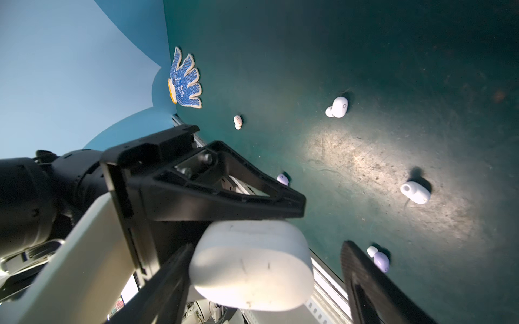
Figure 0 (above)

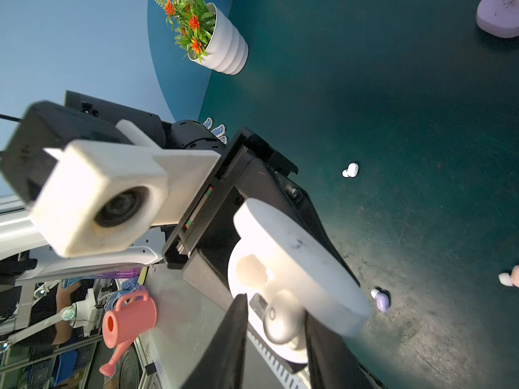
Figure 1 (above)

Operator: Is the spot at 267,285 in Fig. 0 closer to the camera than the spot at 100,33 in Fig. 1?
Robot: Yep.
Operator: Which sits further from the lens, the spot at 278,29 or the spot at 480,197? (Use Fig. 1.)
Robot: spot at 278,29
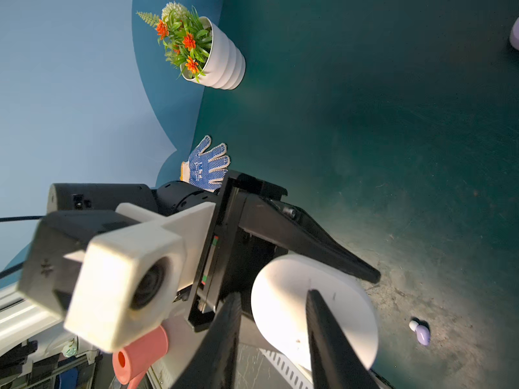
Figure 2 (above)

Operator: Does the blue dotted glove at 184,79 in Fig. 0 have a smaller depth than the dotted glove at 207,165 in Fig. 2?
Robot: Yep.
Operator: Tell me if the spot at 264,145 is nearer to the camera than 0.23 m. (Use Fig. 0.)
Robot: Nope.
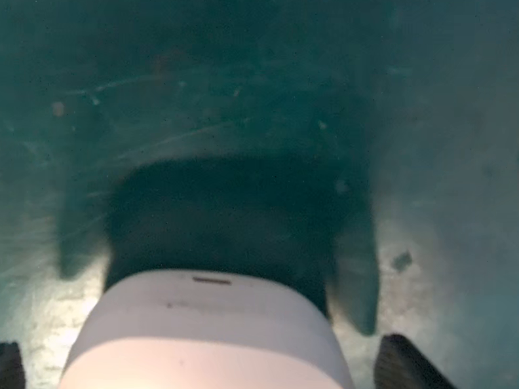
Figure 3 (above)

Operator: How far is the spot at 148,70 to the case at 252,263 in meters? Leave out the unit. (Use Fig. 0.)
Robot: 0.676
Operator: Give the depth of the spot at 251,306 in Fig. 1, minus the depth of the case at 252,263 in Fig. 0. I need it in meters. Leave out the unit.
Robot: 0.025
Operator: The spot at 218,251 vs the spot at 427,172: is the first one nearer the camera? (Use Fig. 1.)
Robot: Yep.
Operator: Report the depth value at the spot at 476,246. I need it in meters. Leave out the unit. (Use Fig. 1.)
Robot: 0.242
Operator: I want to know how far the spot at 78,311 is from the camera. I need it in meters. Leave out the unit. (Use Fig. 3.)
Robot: 0.111
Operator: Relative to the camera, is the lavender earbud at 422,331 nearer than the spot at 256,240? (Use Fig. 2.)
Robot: Nope.
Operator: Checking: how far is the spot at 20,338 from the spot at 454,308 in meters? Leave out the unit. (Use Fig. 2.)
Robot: 0.493
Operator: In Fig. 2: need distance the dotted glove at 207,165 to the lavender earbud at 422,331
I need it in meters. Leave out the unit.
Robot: 0.554
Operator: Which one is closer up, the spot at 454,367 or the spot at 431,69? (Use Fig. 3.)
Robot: spot at 431,69
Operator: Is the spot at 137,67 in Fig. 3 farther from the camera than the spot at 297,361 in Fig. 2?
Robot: Nope.
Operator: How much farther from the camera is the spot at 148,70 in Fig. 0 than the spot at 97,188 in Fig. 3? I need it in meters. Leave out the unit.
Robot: 0.485
